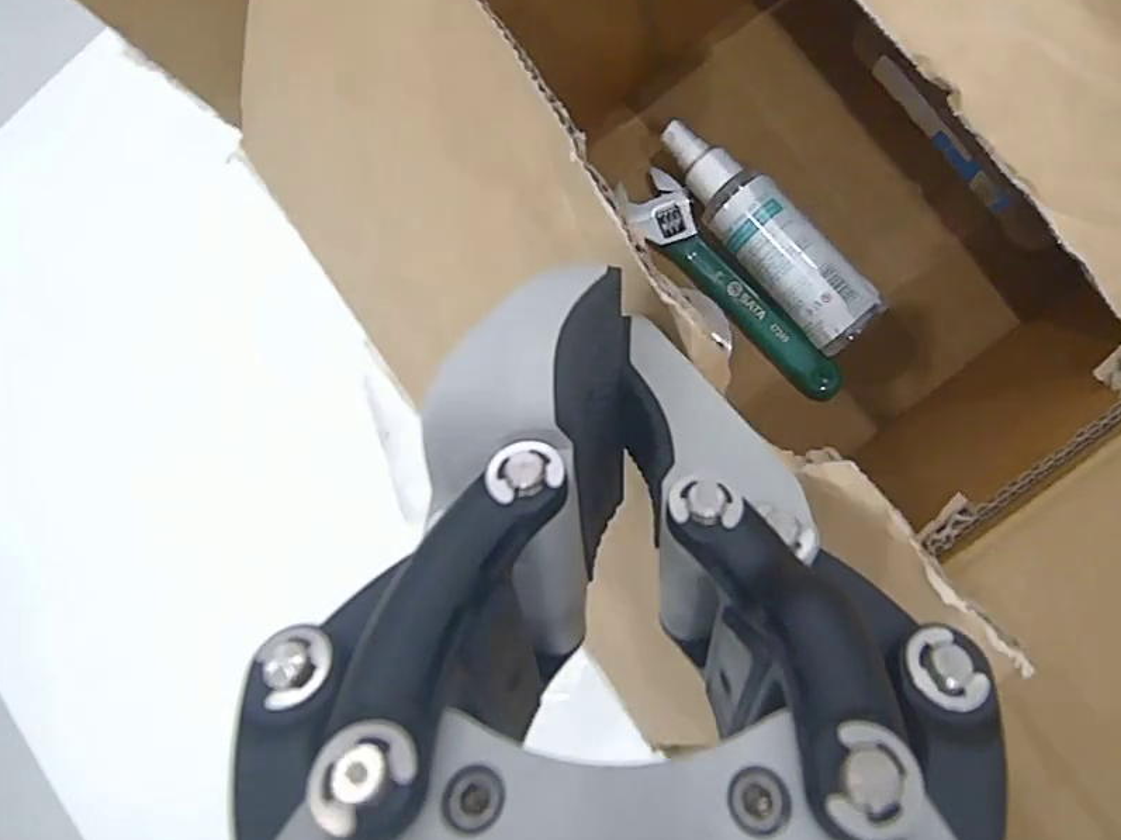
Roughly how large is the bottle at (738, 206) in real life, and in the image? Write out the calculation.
Physical span ≈ 13.8 cm
Edges: (664, 130), (859, 331)
Apparent span = √((859 − 664)² + (331 − 130)²) = 280 px
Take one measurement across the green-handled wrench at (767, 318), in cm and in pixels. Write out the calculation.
Physical span ≈ 13.4 cm
Edges: (649, 200), (838, 389)
Apparent span = √((838 − 649)² + (389 − 200)²) = 267 px
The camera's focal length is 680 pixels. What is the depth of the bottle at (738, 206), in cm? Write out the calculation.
Depth = focal length × physical span ÷ apparent span = 680 × 13.8 ÷ 280 = 33.5 cm
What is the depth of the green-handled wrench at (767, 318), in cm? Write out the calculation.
Depth = focal length × physical span ÷ apparent span = 680 × 13.4 ÷ 267 = 34.1 cm
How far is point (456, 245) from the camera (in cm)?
16.6
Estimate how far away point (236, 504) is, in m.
0.387
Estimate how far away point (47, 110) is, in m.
0.427
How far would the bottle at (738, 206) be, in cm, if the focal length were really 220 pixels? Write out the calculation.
Depth = focal length × physical span ÷ apparent span = 220 × 13.8 ÷ 280 = 10.8 cm
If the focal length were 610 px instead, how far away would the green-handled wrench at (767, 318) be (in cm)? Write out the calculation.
Depth = focal length × physical span ÷ apparent span = 610 × 13.4 ÷ 267 = 30.6 cm
